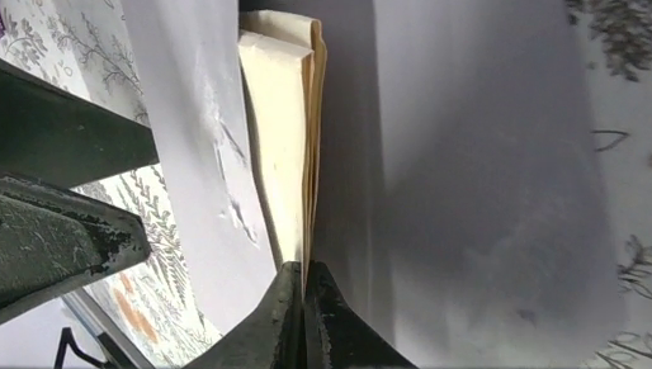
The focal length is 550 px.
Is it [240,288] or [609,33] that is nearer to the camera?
[609,33]

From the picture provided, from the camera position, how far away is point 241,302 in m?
0.209

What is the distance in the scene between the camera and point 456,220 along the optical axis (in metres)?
0.114

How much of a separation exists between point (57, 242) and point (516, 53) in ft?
0.369

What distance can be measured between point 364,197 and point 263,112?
0.108 feet

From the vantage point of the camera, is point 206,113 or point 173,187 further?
point 173,187

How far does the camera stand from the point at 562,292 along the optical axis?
10.1cm

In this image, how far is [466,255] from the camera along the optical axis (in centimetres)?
11.6

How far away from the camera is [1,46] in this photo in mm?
354

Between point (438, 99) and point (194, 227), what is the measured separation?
0.427 ft

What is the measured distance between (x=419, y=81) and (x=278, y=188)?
56mm

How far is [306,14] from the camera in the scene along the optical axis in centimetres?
12.1

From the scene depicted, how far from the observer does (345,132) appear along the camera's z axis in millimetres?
128

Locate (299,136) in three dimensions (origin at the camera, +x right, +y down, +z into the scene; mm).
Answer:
(-6, -11, 127)

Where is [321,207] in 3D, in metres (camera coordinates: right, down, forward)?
(-0.001, 0.006, 0.149)

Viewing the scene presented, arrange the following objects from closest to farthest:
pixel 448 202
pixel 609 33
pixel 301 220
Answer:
pixel 609 33
pixel 448 202
pixel 301 220

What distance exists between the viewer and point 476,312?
0.398 feet

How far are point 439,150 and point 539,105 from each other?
2.4cm

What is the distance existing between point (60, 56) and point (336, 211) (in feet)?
0.648

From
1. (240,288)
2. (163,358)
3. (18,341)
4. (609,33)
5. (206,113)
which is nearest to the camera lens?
(609,33)

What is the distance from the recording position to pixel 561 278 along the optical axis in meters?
0.100

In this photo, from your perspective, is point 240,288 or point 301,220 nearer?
point 301,220

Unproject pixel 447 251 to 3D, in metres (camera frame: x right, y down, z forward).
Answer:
(0.026, 0.015, 0.120)
